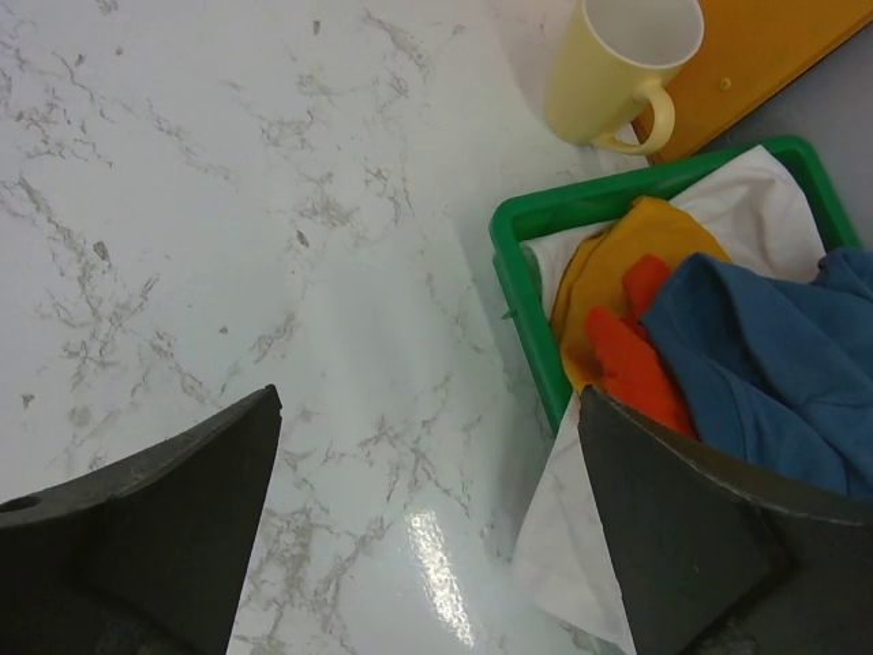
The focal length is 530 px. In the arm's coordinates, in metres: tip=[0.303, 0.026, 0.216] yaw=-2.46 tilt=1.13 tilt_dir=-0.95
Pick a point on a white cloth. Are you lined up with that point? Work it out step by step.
White cloth: pixel (750, 204)
Spot straight below the gripper: (391, 443)
Gap right in the picture ~ 0.239 m
Gap up in the picture ~ 0.155 m
Picture right, in the arm's axes = (cos(yaw), sin(yaw)) = (cos(-2.46), sin(-2.46)) = (-0.777, -0.630)
Picture up, in the arm's axes = (-sin(yaw), cos(yaw)) = (0.630, -0.777)
Move = gap right * picture right + gap up * picture up = 0.239 * (-0.777, -0.630) + 0.155 * (0.630, -0.777) = (-0.088, -0.271) m
Target = tip + move = (0.303, 0.026) + (-0.088, -0.271) = (0.215, -0.245) m
Distance to move = sqrt((-0.088)**2 + (-0.271)**2) = 0.285 m
Lined up (within 0.02 m)? 0.285 >= 0.02, so no
